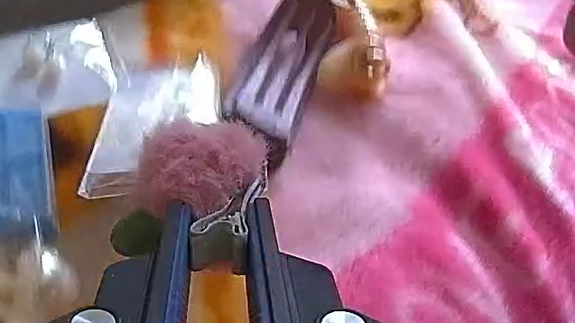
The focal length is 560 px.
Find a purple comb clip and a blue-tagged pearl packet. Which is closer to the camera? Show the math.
Purple comb clip: at (278, 75), depth ≈ 24.1 cm
Blue-tagged pearl packet: at (4, 224), depth ≈ 15.2 cm
Compare the depths: 15.2 < 24.1
Answer: blue-tagged pearl packet
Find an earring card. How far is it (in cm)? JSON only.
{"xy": [27, 66], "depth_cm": 20.6}
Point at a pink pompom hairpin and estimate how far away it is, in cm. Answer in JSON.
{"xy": [203, 165], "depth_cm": 12.6}
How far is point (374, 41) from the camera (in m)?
0.245
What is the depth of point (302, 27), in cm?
26.2
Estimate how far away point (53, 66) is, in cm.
20.7
